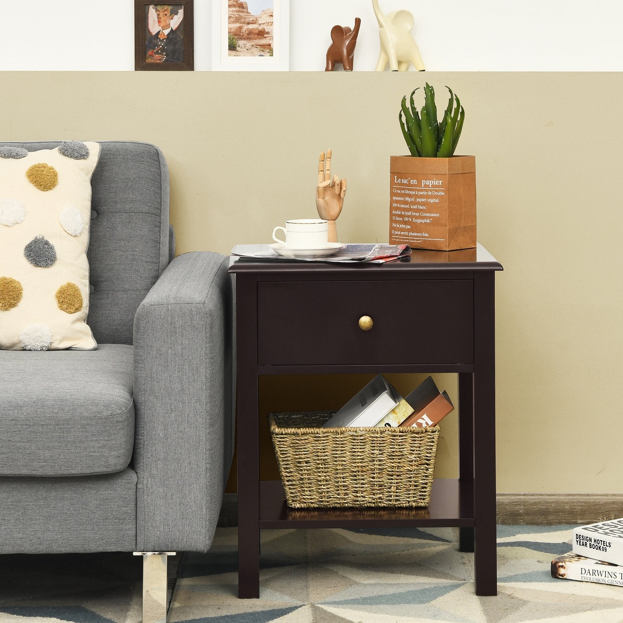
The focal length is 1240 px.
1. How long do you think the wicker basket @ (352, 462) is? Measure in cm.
approximately 28.6 cm
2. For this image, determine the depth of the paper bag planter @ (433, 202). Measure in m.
approximately 2.282 m
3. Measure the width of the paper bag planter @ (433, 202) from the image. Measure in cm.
approximately 16.3 cm
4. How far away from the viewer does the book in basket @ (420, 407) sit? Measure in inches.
approximately 91.5 in
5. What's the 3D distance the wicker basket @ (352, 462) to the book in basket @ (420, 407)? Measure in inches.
approximately 7.5 in
